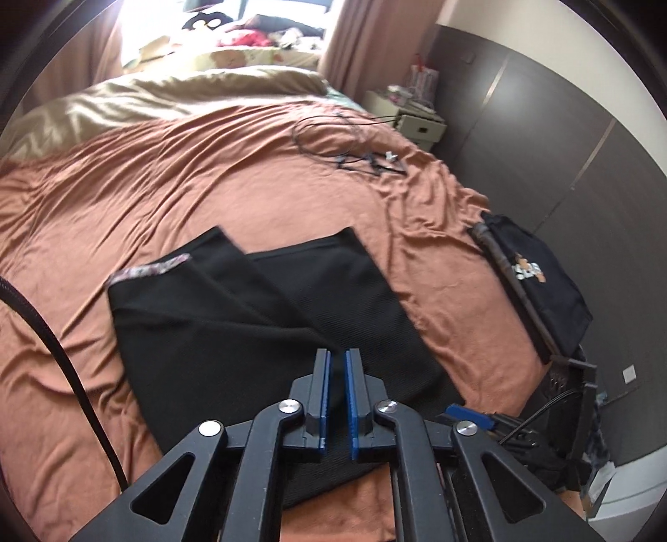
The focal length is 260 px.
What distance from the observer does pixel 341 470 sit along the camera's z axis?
226 mm

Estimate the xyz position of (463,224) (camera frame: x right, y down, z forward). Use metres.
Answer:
(0.320, -0.157, 0.560)

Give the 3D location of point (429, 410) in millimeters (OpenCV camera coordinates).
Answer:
(120, 152, 279)

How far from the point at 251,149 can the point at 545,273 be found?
0.790 metres

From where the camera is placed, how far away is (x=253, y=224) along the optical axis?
42.0cm

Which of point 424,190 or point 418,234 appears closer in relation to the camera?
point 418,234

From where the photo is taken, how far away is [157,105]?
1.867ft

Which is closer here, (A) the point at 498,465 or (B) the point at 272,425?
(A) the point at 498,465

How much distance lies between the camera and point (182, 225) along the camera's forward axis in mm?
385

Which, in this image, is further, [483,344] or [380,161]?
[380,161]

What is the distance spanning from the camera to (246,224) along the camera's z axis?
0.416 metres

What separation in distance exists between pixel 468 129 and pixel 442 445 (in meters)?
1.865

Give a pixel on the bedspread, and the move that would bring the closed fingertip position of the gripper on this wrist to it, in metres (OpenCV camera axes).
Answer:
(209, 175), offset (-0.276, -0.283, 0.346)

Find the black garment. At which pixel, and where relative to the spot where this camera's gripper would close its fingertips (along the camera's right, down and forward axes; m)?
(234,317), offset (-0.121, 0.000, 0.162)

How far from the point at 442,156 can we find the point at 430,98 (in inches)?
18.18

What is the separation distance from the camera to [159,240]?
0.355 meters

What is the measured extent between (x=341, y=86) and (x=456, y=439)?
1.770 m

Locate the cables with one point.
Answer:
(373, 164)

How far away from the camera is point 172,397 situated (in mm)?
221

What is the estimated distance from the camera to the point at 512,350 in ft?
1.272
